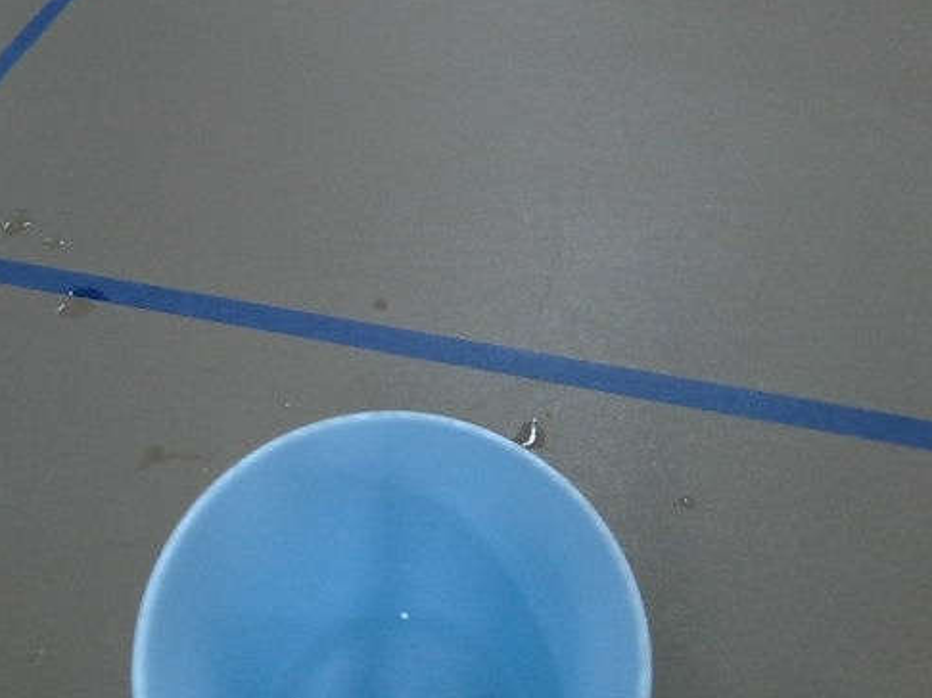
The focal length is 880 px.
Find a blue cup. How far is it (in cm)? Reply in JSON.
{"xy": [394, 614], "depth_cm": 20.2}
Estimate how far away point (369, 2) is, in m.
0.39
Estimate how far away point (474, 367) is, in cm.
26.5
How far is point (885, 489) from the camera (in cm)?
23.4
